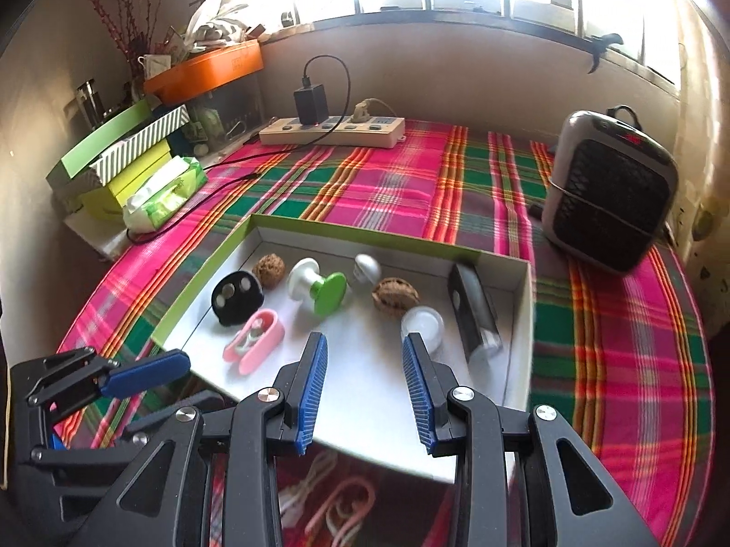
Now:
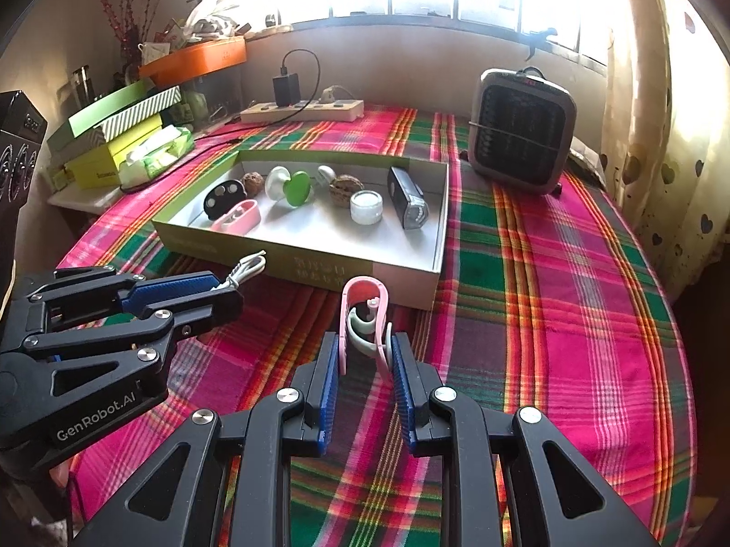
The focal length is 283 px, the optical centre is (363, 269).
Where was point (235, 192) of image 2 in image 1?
[249, 290]
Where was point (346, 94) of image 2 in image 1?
[382, 108]
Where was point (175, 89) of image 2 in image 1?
[181, 110]
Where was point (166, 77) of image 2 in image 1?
[172, 93]
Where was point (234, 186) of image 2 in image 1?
[247, 282]
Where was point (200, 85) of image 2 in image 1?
[211, 100]
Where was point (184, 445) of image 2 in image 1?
on the gripper
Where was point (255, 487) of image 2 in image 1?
on the gripper
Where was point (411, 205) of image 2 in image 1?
[487, 345]
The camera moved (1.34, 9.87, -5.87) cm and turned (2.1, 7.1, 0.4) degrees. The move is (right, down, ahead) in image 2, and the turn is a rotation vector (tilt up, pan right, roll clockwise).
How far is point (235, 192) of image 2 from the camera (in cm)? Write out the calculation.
Match in image 1: (249, 290)
Lens distortion: too large to triangulate
Estimated depth ≈ 24.6 cm
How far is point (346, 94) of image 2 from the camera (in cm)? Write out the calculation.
Match in image 1: (382, 108)
Lens distortion: too large to triangulate
Estimated depth ≈ 50.8 cm
